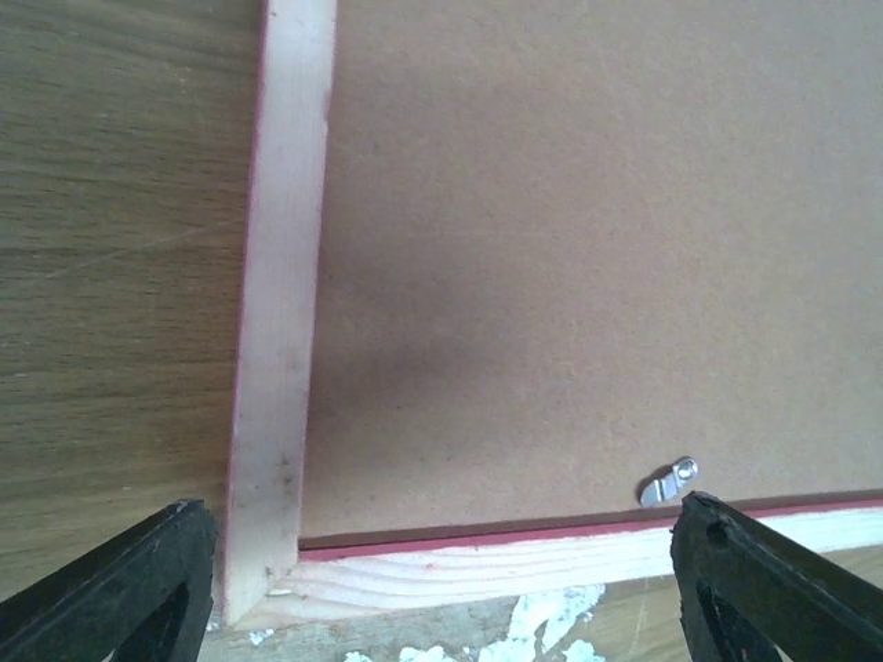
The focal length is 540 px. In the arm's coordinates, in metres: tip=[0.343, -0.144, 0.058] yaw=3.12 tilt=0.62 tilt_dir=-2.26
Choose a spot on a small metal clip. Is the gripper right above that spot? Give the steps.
Small metal clip: at (664, 486)
Going straight down, the gripper lands at: (371, 477)
Error right in the picture ≈ 0.095 m
Error up in the picture ≈ -0.012 m
Picture right, in the arm's axes = (cos(yaw), sin(yaw)) = (cos(3.12), sin(3.12)) = (-1.000, 0.022)
Picture up, in the arm's axes = (-sin(yaw), cos(yaw)) = (-0.022, -1.000)
Move = error right × picture right + error up × picture up = 0.095 × (-1.000, 0.022) + (-0.012) × (-0.022, -1.000) = (-0.095, 0.014) m
New position = tip + move = (0.343, -0.144) + (-0.095, 0.014) = (0.248, -0.130) m
Distance to move = √((-0.095)² + 0.014²) = 0.096 m
Lined up (within 0.02 m)? 0.096 ≥ 0.02, so no
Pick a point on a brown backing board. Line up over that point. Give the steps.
Brown backing board: at (602, 231)
Going straight down, the gripper lands at: (371, 477)
Error right in the picture ≈ 0.072 m
Error up in the picture ≈ 0.068 m
Picture right, in the arm's axes = (cos(yaw), sin(yaw)) = (cos(3.12), sin(3.12)) = (-1.000, 0.022)
Picture up, in the arm's axes = (-sin(yaw), cos(yaw)) = (-0.022, -1.000)
Move = error right × picture right + error up × picture up = 0.072 × (-1.000, 0.022) + 0.068 × (-0.022, -1.000) = (-0.073, -0.066) m
New position = tip + move = (0.343, -0.144) + (-0.073, -0.066) = (0.270, -0.210) m
Distance to move = √((-0.073)² + (-0.066)²) = 0.098 m
Lined up before the move (within 0.02 m)? 0.098 ≥ 0.02, so no
